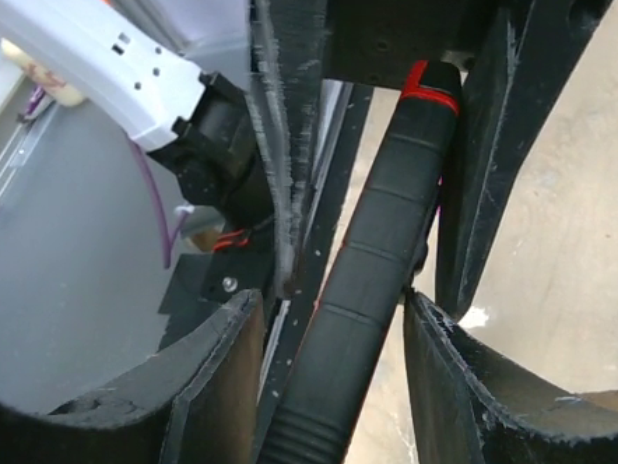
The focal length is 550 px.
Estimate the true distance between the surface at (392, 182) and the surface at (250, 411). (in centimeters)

My estimate is 6.5 cm.

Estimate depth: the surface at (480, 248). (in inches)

5.1 in, roughly.

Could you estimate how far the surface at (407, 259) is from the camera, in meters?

0.135 m or so.

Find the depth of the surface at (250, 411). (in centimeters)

Its depth is about 12.7 cm.

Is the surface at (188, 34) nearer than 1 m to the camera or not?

Yes.

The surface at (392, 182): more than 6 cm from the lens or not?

Yes.

